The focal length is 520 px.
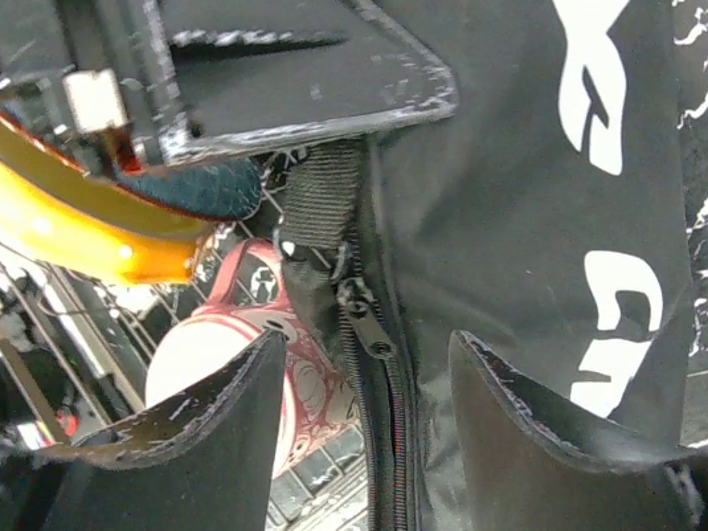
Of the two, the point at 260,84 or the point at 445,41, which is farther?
the point at 445,41

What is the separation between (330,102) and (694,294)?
249 millimetres

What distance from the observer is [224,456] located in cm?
8.4

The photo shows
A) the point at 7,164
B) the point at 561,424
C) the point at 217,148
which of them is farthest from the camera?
the point at 7,164

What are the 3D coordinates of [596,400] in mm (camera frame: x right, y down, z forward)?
(95, 53, 198)

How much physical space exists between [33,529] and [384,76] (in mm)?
122

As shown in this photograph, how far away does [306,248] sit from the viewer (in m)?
0.148

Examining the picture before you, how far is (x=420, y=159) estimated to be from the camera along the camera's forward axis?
0.488 feet

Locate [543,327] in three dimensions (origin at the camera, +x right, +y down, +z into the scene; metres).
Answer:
(0.068, 0.022, 0.182)

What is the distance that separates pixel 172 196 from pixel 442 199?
14.3 centimetres

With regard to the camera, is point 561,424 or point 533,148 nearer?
point 561,424

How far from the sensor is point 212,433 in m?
0.079

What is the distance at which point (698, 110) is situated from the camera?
275 mm

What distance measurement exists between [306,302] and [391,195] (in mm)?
40

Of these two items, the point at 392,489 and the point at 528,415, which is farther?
the point at 392,489

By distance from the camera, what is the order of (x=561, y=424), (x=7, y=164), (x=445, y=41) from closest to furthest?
(x=561, y=424) < (x=445, y=41) < (x=7, y=164)

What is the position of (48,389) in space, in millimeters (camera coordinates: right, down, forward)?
(-256, 104, 440)

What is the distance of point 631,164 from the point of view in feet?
0.664

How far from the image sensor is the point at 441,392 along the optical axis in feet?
0.571

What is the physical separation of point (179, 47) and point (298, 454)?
7.44 inches

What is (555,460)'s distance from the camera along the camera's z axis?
0.199ft

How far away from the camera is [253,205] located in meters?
0.313

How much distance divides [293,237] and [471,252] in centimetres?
5.7
